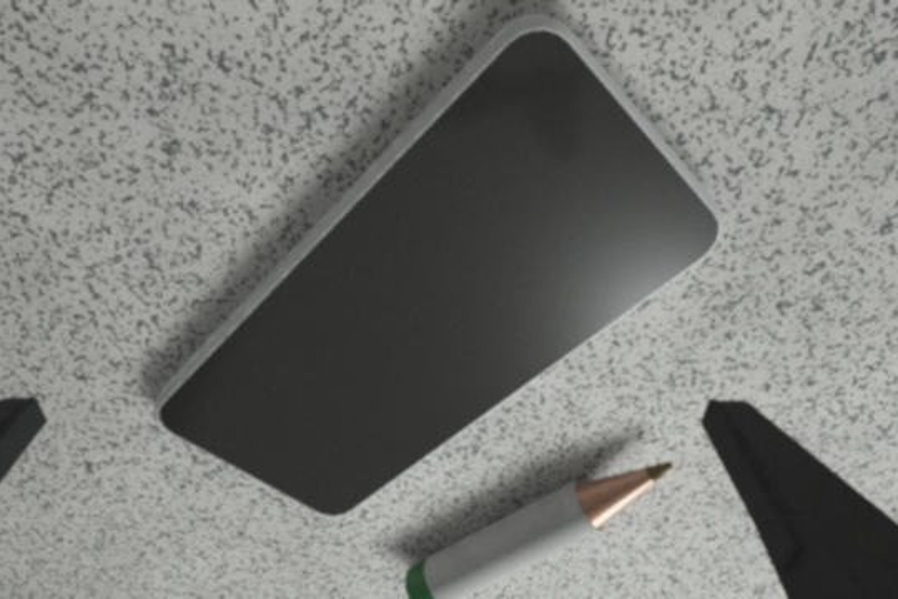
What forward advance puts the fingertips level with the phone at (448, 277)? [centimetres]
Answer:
5.7
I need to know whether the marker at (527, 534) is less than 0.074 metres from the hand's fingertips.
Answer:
No
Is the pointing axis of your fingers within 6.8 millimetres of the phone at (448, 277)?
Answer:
No
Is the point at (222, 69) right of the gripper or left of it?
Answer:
left
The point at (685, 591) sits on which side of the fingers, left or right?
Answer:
right
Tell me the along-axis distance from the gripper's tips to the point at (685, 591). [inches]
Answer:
2.7
